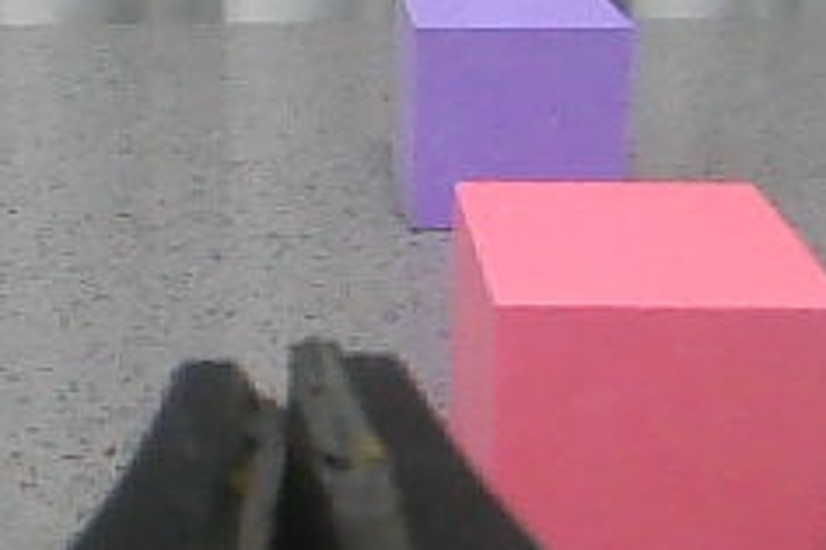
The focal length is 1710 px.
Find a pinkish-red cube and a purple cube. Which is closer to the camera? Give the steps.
Pinkish-red cube: at (649, 394), depth: about 29.0 cm
Purple cube: at (516, 99), depth: about 47.9 cm
Compare the depths: 29.0 < 47.9
Closer: pinkish-red cube
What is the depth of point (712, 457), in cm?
29.4
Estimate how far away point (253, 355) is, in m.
0.41
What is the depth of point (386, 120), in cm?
59.1
